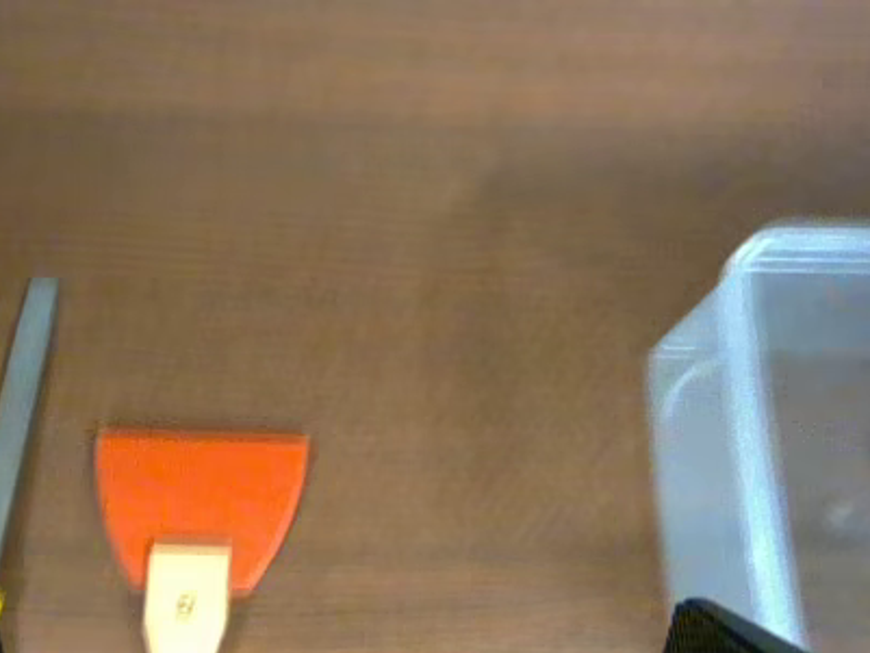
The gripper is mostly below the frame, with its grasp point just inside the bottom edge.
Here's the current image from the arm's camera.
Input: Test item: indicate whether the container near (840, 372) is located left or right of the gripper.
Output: right
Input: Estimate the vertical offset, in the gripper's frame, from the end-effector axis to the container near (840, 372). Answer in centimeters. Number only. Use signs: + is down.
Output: 7.1
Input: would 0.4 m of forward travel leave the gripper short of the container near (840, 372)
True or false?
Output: False.
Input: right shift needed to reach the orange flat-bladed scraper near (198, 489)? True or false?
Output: False.
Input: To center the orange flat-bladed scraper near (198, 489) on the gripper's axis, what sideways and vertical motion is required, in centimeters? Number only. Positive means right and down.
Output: (-6.2, 10.6)
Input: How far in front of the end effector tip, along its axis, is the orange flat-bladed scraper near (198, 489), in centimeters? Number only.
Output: 19.4
